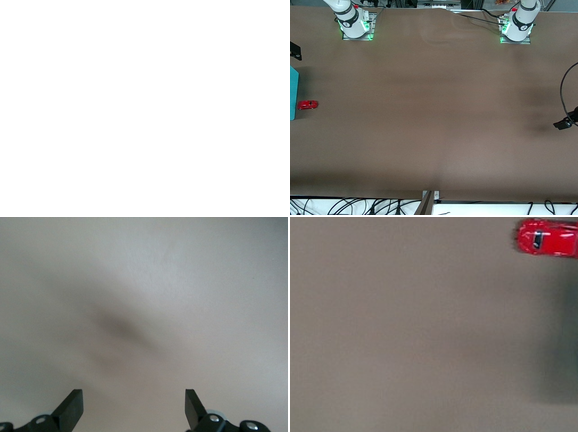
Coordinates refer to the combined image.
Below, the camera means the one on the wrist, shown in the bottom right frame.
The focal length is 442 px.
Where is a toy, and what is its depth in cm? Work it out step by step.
Location: (558, 239)
Edges: (556, 256), (559, 220)
Size in the image = √((559 − 556)² + (256 − 220)²) = 36 px
Actual size ≈ 4.7 cm
Distance = focal length × actual size / size in the image = 442 × 4.7 / 36 = 57.7 cm
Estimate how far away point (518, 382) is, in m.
0.661
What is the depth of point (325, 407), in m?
0.664
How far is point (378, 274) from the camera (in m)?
0.600
